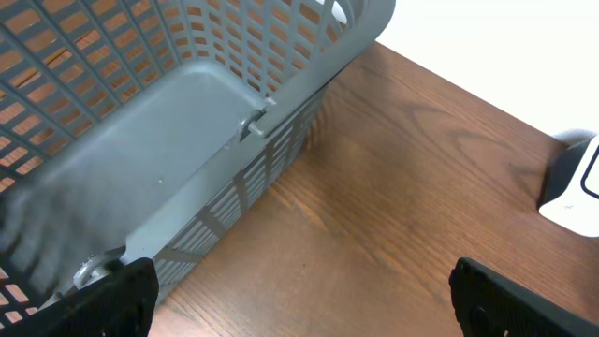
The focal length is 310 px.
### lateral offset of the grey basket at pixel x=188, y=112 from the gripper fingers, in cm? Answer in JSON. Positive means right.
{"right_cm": -16.7}

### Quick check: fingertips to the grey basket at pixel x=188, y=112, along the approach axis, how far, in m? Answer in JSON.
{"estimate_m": 0.364}

